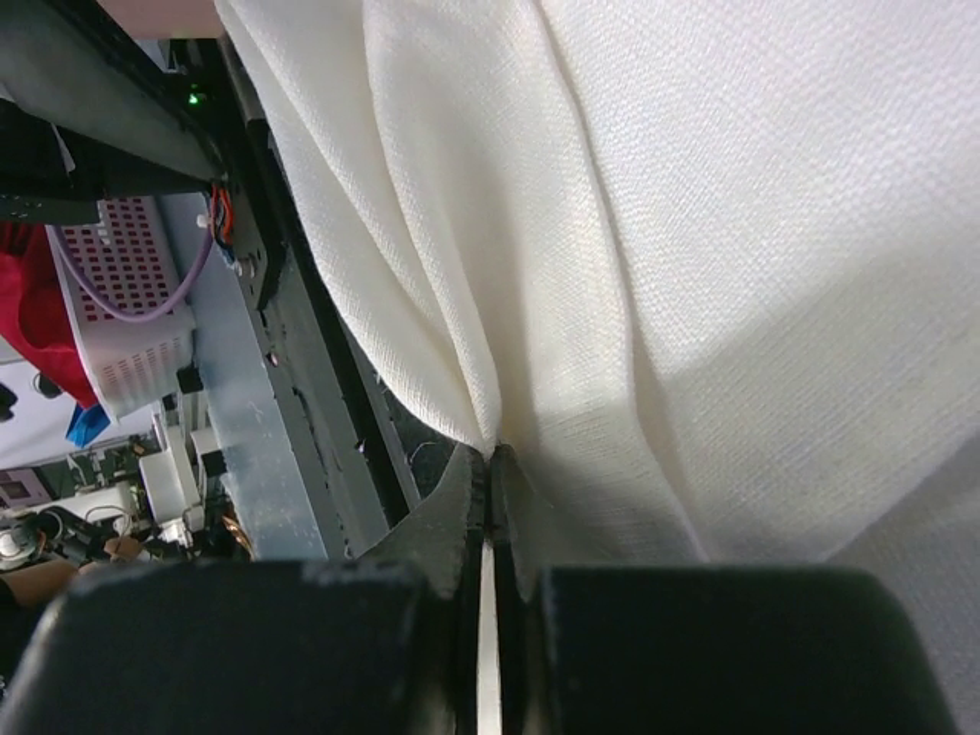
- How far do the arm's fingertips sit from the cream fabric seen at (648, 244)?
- 69 millimetres
